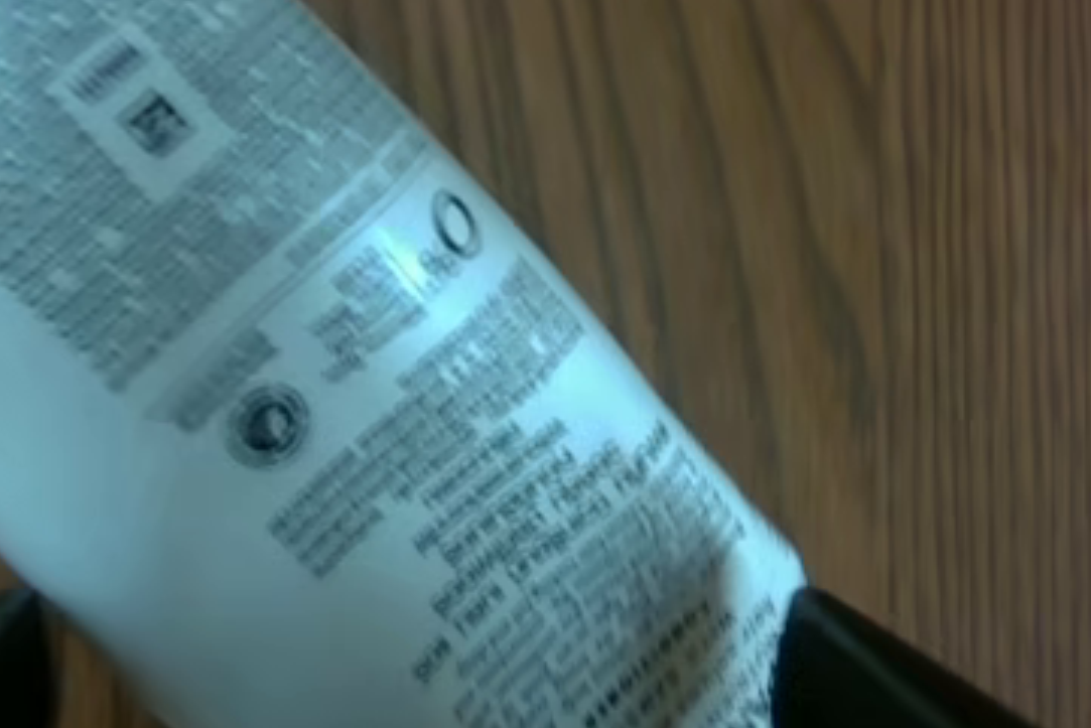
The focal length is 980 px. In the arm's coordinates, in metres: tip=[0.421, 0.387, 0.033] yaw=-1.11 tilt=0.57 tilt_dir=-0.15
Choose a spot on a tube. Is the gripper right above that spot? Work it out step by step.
Tube: pixel (333, 617)
Spot straight below the gripper: (406, 642)
Error right in the image ≈ -0.009 m
Error up in the image ≈ 0.004 m
Image right, in the arm's axes = (cos(yaw), sin(yaw)) = (cos(-1.11), sin(-1.11)) = (0.445, -0.896)
Image up, in the arm's axes = (-sin(yaw), cos(yaw)) = (0.896, 0.445)
Move = error right · image right + error up · image up = -0.009 · (0.445, -0.896) + 0.004 · (0.896, 0.445) = (0.000, 0.010) m
Goal = tip + move = (0.421, 0.387) + (0.000, 0.010) = (0.421, 0.397) m
Length of the move = √(0.000² + 0.010²) = 0.010 m
Lined up (within 0.02 m)? 0.010 < 0.02, so yes
